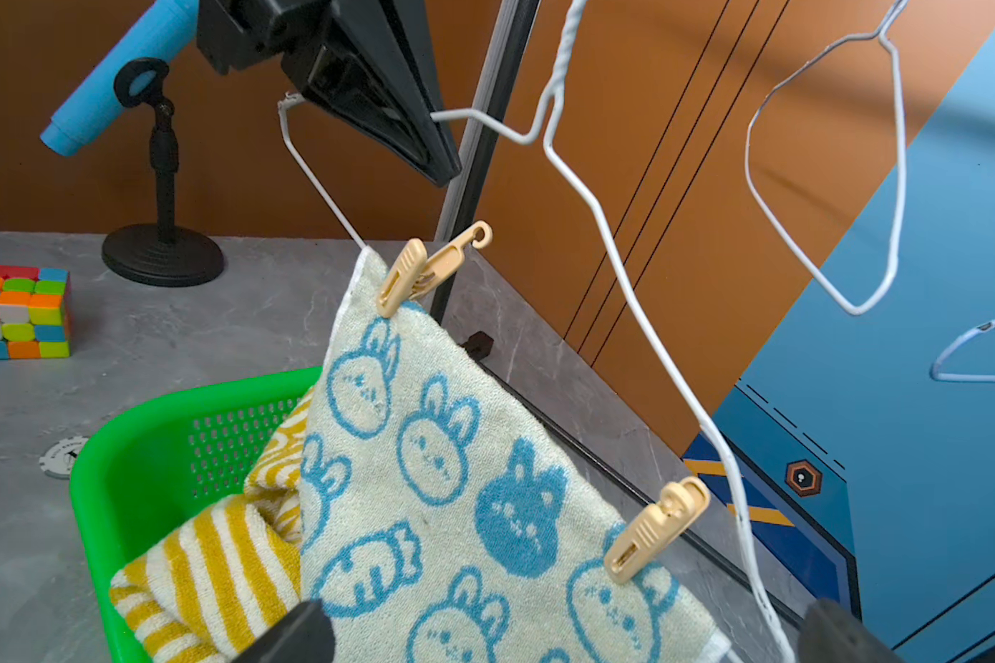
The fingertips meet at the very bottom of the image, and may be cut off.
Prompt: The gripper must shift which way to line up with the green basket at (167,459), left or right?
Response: Left, that's it.

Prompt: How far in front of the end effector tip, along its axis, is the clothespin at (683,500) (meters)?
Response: About 0.08 m.

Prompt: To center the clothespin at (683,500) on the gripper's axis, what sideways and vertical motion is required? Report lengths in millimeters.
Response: The in-plane displacement from the gripper axis to the clothespin at (683,500) amounts to 45 mm right and 47 mm down.

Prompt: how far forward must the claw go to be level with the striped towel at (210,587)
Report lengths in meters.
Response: 0.11 m.

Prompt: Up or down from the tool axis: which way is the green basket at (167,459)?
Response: In the gripper frame, pointing straight at the green basket at (167,459) requires the gripper to move down.

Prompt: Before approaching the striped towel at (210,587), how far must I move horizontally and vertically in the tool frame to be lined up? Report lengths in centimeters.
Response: Move the gripper 18 cm left and 12 cm down.

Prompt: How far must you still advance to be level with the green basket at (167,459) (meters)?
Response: Looks like 0.22 m.

